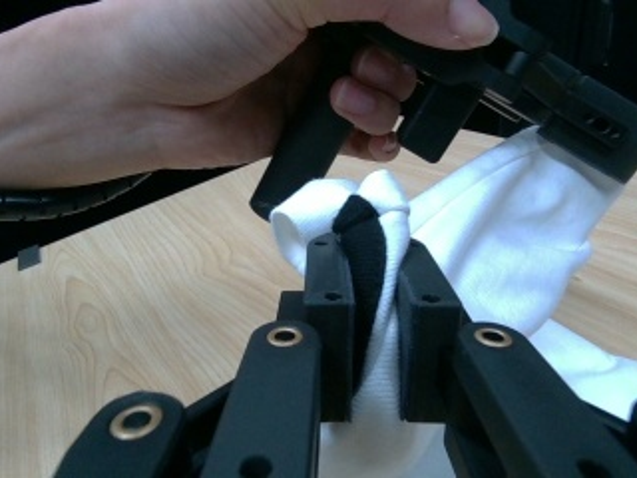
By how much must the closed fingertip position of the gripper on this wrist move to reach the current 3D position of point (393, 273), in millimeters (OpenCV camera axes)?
(6, 1, -21)

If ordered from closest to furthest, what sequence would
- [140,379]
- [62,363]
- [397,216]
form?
[397,216] → [140,379] → [62,363]

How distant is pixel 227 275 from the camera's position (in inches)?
14.40

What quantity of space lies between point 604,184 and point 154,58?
0.543ft

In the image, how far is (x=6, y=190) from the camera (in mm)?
157

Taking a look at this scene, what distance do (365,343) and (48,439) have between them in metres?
0.255

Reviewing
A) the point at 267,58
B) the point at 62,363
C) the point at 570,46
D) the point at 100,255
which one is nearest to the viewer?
the point at 267,58

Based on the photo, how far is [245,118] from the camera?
167 millimetres

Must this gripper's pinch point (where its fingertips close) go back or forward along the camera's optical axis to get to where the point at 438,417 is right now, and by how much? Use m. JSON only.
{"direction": "back", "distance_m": 0.033}

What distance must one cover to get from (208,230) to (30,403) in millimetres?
212

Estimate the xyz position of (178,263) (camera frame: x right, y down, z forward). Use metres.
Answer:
(-0.128, 0.023, 0.396)

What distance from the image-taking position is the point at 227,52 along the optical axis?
0.427 ft

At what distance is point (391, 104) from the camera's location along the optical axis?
16.1 cm

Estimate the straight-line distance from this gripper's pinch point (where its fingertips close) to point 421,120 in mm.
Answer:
75

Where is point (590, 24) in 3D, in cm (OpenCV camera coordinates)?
(79.6, -62.7, 125.0)

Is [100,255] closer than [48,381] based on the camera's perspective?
No

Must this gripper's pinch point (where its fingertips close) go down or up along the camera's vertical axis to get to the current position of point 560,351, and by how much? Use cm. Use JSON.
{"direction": "down", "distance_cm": 5.5}

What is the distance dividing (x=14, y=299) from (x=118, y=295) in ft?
0.361

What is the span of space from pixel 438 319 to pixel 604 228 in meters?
0.329

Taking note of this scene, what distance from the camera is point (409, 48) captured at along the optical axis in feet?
0.443

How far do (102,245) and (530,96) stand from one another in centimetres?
43.1

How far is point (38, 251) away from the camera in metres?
0.464

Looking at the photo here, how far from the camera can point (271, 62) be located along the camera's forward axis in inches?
5.40

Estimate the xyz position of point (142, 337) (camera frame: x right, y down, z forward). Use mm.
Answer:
(-129, 72, 317)

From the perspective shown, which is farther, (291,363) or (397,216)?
(397,216)

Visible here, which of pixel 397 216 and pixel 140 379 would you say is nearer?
pixel 397 216

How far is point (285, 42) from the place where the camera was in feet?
0.431
